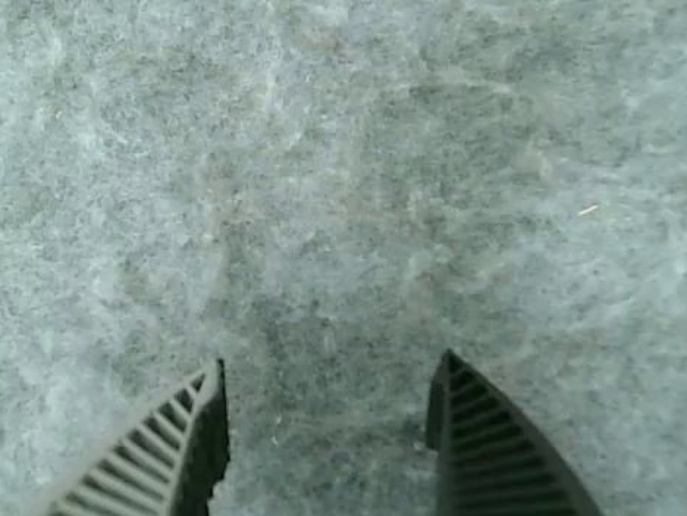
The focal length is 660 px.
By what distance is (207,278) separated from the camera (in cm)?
14.7

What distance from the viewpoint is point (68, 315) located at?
0.148m

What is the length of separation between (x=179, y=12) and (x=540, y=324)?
0.112m

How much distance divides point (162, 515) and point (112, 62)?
0.382ft

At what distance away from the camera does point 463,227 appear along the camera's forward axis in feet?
0.478

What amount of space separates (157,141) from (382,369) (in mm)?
75

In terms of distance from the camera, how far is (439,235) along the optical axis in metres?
0.146

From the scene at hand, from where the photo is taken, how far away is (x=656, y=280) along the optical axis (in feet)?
0.460

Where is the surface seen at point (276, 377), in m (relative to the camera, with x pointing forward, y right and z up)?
(0.142, -0.014, -0.026)

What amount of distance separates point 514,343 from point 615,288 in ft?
0.077

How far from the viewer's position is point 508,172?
14.7 cm

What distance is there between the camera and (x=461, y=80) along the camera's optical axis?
0.153 meters

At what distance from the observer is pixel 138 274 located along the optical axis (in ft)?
0.488

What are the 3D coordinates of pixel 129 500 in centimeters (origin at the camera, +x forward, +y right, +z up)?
(8.7, -2.9, -3.3)

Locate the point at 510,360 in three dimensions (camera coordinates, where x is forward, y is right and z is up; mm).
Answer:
(139, 34, -21)

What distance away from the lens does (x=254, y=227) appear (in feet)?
0.490

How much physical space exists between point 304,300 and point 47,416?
0.208 ft

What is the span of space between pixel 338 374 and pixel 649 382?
6.2cm
